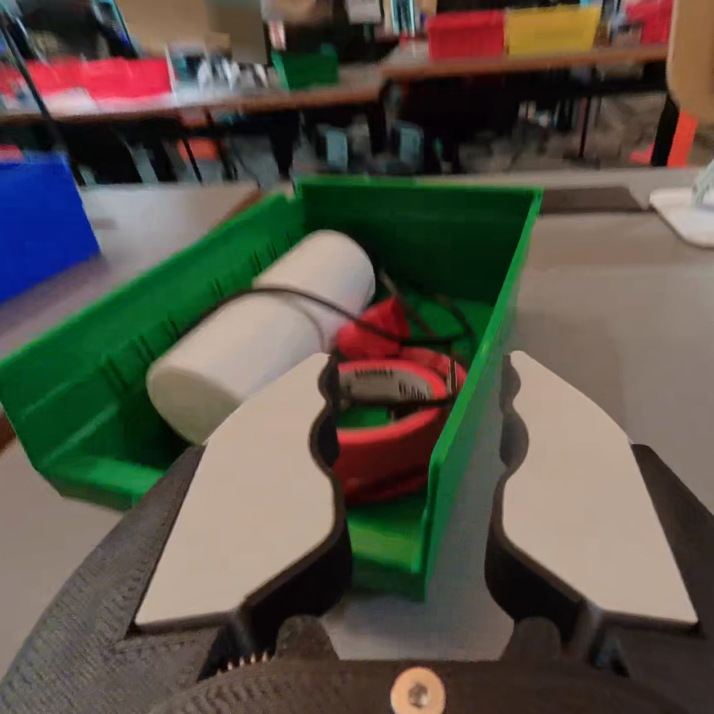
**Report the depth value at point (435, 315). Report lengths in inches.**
15.5 inches.

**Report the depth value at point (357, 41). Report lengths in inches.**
100.2 inches.

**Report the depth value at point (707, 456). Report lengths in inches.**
9.2 inches.

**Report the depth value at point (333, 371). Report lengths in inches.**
4.9 inches.

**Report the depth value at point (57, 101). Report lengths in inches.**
81.2 inches.

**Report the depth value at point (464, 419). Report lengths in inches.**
6.7 inches.

